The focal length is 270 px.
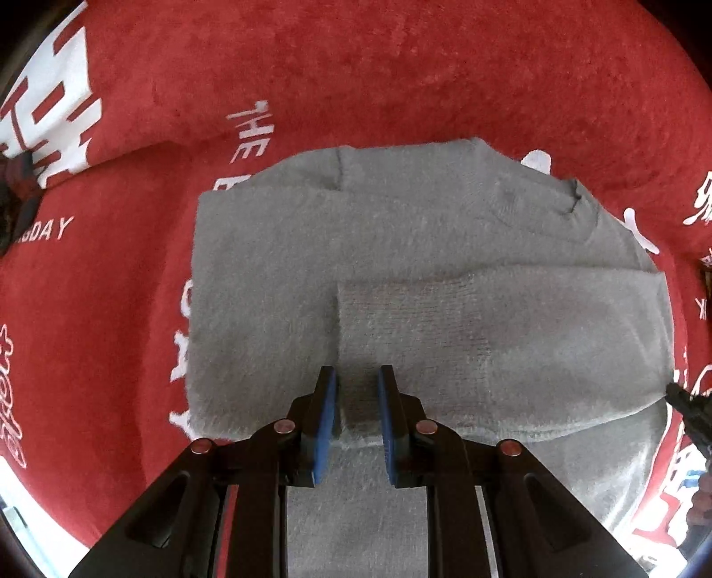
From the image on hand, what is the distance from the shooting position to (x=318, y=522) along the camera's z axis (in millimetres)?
109

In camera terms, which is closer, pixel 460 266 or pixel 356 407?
pixel 356 407

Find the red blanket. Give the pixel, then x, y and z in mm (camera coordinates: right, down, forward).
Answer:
[401,67], at (27, -148, 125)

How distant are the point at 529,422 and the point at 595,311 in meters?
0.092

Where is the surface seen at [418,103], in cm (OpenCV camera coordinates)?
(4.3, -14.5, 15.9)

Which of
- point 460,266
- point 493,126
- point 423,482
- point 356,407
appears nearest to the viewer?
point 423,482

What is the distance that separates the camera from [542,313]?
0.132 meters

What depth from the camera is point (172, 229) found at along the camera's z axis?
0.582 ft

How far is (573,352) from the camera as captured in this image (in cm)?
12.7

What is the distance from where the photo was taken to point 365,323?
13.1 cm

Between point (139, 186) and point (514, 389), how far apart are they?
320 mm

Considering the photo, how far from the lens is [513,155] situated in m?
0.198

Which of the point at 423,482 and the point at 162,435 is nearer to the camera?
the point at 423,482

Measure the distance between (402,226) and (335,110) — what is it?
0.109 metres

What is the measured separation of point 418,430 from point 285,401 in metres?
0.066

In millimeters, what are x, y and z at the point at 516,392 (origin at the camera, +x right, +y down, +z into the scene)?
(82, 47, 122)

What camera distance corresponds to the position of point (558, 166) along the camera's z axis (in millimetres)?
194

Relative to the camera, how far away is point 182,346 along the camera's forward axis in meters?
0.149
